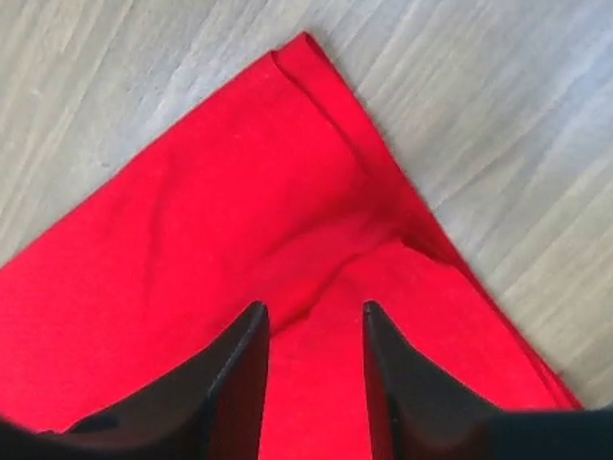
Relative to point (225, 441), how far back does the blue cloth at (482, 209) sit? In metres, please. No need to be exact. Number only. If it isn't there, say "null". null
How far are point (458, 311) and point (32, 324) from each other? In metres, please. No need to be exact. Number only. 0.22
Locate a red cloth with one point. If it isn't there, say "null". (216, 280)
what is distance of point (155, 196) to the camera
In metres, please. No need to be exact. Number only. 0.27
